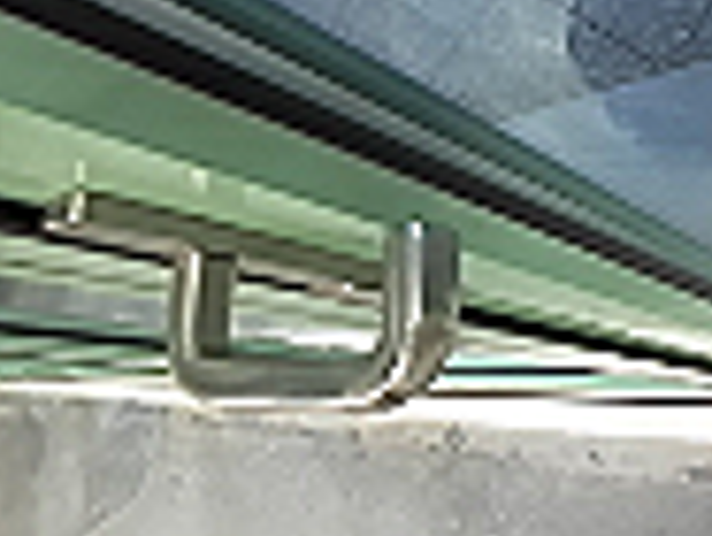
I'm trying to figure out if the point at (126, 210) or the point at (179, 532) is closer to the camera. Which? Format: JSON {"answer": "point at (126, 210)"}
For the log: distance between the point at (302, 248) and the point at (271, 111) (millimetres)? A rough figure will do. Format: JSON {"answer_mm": 99}
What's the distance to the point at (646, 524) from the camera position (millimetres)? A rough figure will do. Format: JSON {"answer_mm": 1150}
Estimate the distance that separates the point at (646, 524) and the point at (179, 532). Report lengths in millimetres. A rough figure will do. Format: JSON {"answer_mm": 1568}
